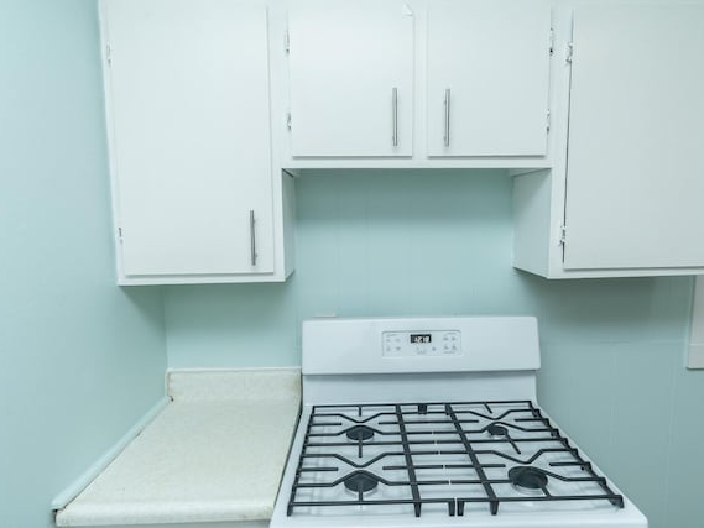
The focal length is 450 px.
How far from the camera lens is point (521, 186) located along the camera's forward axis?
1.50 meters

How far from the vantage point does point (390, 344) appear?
144 centimetres

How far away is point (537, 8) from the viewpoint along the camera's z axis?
3.90 ft

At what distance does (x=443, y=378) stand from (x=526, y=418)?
0.27 m

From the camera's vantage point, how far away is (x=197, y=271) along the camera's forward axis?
4.18ft

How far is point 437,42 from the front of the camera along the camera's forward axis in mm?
1196

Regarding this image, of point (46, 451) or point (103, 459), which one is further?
point (103, 459)

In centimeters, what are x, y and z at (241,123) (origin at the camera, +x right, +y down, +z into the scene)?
(-30, -38, 122)

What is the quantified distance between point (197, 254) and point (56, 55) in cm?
55

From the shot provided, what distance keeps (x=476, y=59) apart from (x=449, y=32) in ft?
0.33

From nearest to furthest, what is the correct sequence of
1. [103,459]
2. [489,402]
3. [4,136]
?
[4,136]
[103,459]
[489,402]

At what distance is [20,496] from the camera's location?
878mm

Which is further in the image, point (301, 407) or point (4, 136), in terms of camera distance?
point (301, 407)

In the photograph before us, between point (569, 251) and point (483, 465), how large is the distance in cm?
64

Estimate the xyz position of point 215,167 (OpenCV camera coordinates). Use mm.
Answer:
(-371, -264, 1235)

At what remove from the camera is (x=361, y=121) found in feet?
3.98

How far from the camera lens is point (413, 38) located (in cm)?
120

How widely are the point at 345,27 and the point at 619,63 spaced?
29.5 inches

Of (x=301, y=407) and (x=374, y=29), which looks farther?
(x=301, y=407)

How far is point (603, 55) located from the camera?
1.21m

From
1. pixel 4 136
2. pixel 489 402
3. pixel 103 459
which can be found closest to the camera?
pixel 4 136

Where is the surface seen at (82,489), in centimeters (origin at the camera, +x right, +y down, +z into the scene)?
(-61, 51, 104)

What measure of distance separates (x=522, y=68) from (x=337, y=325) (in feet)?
3.02
